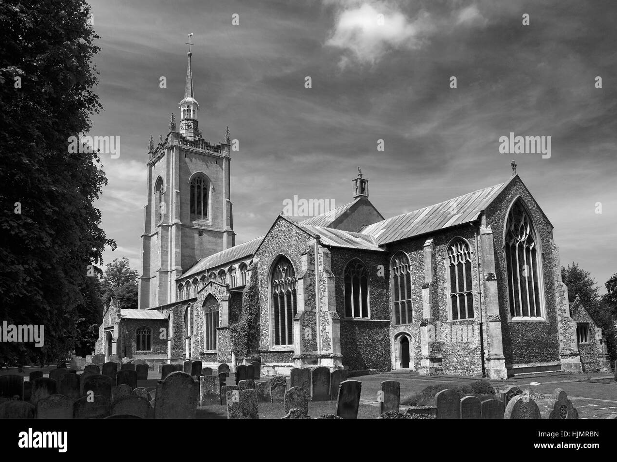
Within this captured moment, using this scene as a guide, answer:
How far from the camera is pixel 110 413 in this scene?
11455 millimetres

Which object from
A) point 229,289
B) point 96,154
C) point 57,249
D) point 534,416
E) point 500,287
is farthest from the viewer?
point 229,289

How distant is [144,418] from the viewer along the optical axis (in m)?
9.62

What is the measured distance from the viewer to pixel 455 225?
26.5 m

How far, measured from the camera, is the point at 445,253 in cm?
2711

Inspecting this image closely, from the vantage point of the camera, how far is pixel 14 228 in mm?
12034

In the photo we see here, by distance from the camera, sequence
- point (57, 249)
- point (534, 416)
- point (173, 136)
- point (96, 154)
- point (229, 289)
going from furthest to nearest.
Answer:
point (173, 136)
point (229, 289)
point (96, 154)
point (57, 249)
point (534, 416)

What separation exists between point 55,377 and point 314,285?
1328 centimetres

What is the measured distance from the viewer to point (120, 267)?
7376cm

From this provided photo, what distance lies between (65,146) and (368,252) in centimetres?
1874

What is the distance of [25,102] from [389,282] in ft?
70.3

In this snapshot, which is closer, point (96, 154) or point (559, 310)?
point (96, 154)

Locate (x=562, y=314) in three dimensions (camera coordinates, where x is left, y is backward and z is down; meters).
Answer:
(-13.43, -27.29, 4.44)

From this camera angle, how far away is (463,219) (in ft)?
86.6

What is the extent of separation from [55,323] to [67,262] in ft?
5.68

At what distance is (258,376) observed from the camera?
86.3 feet

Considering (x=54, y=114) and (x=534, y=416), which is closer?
(x=534, y=416)

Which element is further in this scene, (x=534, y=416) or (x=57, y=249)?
(x=57, y=249)

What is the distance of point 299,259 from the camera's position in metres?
29.4

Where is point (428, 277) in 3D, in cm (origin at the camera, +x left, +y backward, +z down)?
(-631, -2728, 244)

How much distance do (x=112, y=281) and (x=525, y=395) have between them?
69.6 meters

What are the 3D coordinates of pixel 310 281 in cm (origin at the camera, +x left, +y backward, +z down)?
(-13, -2800, 274)

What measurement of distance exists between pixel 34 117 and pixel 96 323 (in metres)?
48.6
